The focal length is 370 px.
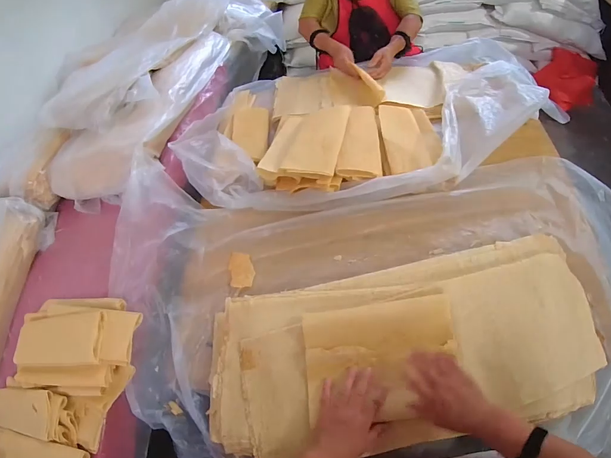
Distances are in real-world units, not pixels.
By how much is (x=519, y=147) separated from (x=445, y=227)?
334 millimetres

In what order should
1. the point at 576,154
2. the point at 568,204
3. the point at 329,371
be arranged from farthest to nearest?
1. the point at 576,154
2. the point at 568,204
3. the point at 329,371

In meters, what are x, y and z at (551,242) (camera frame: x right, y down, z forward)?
(0.539, 0.015, 0.671)

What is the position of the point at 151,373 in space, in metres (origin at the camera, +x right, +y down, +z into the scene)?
(-0.327, 0.294, 0.672)

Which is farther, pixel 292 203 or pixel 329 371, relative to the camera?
pixel 292 203

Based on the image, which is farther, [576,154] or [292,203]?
[576,154]

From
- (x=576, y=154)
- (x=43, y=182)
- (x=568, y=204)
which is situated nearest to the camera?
(x=568, y=204)

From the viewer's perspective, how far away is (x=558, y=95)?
147.8 cm

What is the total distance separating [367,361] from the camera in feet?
1.86

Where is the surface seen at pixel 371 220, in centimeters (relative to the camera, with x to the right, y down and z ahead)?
(14.4, -1.9, 78.9)

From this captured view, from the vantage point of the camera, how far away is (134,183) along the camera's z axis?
0.70 meters

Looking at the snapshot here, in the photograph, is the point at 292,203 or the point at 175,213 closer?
the point at 175,213

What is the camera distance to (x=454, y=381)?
0.44m

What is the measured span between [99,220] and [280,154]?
0.49 meters

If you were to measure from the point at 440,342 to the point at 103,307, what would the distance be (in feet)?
2.01

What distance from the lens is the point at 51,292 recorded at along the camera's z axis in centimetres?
76.3

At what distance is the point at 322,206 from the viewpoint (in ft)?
2.67

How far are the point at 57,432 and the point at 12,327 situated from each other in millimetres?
375

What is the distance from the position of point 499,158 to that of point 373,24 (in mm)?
745

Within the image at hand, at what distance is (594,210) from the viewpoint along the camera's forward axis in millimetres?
708

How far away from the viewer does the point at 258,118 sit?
106.7cm

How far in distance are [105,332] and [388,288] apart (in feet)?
1.71

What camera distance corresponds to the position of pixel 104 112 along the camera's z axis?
82.2 cm
